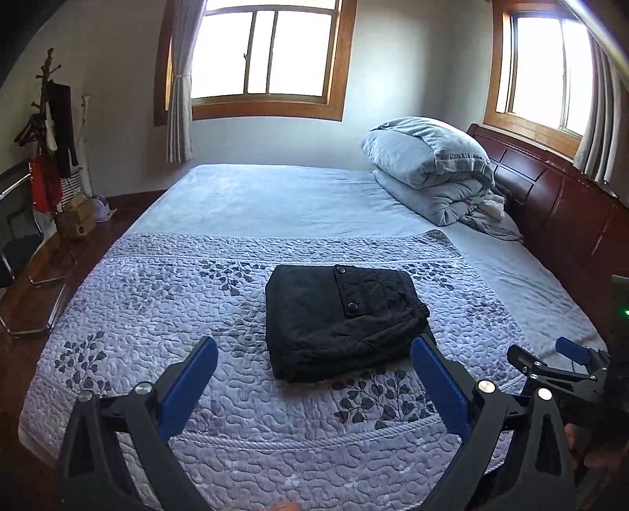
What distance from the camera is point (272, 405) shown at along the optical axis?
0.355 metres

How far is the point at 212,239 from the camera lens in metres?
0.766

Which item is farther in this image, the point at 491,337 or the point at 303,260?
the point at 303,260

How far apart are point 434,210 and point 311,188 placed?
0.645m

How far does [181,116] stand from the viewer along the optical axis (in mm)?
1489

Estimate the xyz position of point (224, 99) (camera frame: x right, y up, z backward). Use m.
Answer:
(-0.816, 1.538, -1.717)

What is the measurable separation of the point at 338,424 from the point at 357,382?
9.1 centimetres

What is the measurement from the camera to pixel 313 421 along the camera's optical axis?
0.344 meters

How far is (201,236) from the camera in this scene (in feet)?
2.543

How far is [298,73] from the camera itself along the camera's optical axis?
1.673 m

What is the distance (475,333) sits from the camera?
51.5 cm

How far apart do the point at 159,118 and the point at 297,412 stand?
2435 millimetres

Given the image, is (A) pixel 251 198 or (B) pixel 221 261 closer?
(B) pixel 221 261

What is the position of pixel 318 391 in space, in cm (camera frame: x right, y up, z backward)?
(0.7, -21.5, -39.0)

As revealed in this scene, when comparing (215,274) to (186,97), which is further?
(186,97)

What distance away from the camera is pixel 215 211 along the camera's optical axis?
0.951 m

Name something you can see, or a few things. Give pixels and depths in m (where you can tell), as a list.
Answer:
- wide bed [275, 205]: 1.048 m
- folded duvet [428, 165]: 0.974 m
- pants [342, 306]: 0.467 m
- coat rack [47, 129]
- dark wooden headboard [550, 197]
- quilted grey coverlet [158, 314]: 0.470 m

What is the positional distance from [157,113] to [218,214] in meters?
1.683
